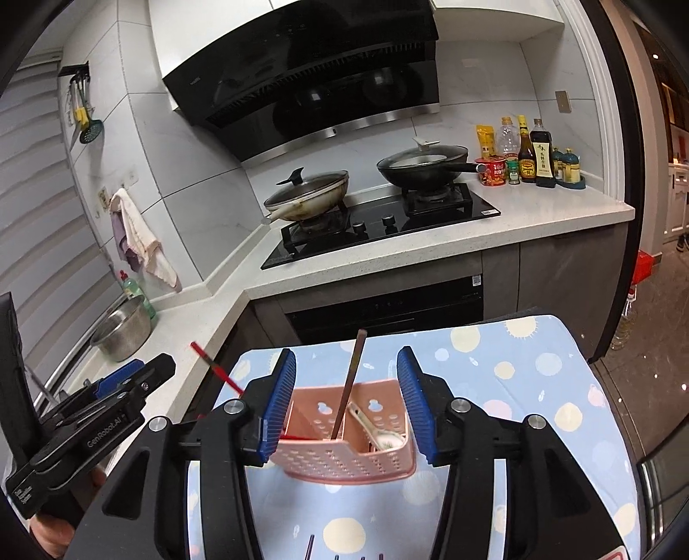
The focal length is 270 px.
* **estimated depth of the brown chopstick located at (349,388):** 0.239 m.
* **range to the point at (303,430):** 0.288 m.
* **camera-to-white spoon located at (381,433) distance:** 0.294 m.
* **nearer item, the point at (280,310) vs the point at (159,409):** The point at (159,409).
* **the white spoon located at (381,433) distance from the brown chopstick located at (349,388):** 0.109 m.
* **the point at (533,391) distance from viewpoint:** 0.298 m.
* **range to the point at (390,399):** 0.258 m.
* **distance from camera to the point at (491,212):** 0.663 m.
